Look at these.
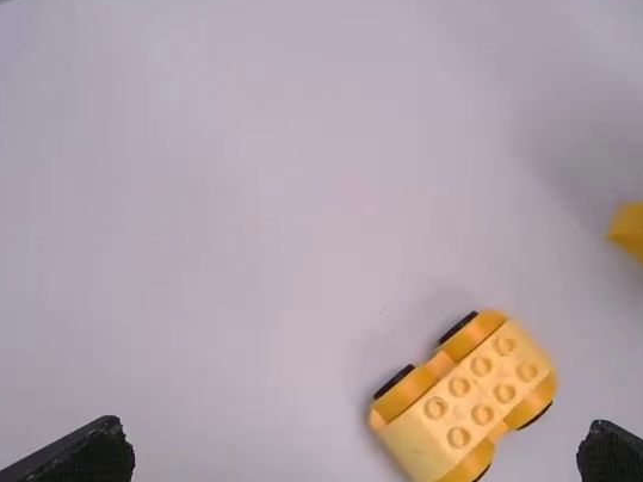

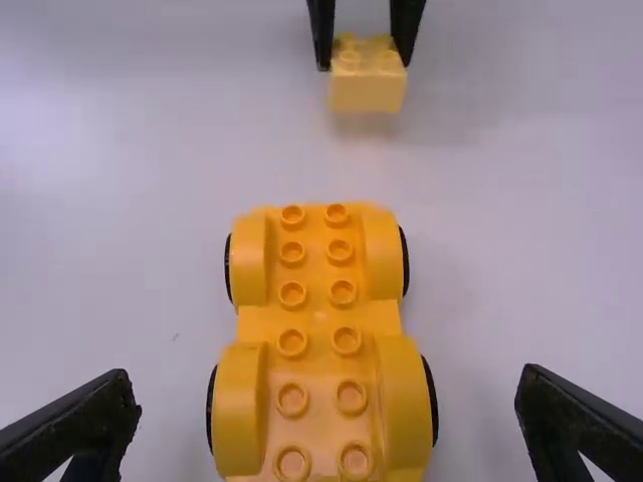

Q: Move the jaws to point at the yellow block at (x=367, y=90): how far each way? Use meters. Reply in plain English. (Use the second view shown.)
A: That's 0.019 meters to the right and 0.059 meters up.
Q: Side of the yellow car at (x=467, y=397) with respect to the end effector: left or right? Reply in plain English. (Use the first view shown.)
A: Right, judging by the image.
